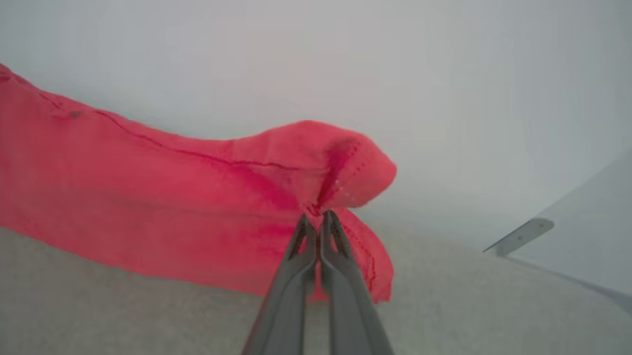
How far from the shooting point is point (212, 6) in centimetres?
28.8

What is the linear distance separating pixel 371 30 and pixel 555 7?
16.7 centimetres

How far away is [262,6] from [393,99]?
179 mm

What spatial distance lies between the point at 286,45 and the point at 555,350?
14.45 inches

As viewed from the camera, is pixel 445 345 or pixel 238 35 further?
pixel 238 35

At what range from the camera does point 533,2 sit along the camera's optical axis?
0.236 meters

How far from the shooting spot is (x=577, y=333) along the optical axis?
173 millimetres

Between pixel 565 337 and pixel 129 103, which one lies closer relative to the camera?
pixel 565 337

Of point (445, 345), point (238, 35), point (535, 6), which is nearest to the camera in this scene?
point (445, 345)

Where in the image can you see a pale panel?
(580, 237)

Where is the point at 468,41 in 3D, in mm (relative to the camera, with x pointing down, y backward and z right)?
(-140, -274, 157)

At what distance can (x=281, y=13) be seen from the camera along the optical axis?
0.299 meters

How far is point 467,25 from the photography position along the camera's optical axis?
26.5cm

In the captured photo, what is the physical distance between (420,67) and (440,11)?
0.055 m

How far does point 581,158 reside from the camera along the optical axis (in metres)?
0.308

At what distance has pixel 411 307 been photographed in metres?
0.180

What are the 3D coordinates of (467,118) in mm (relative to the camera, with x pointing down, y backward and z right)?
(-69, -308, 177)

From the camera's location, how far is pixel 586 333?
17.3 cm
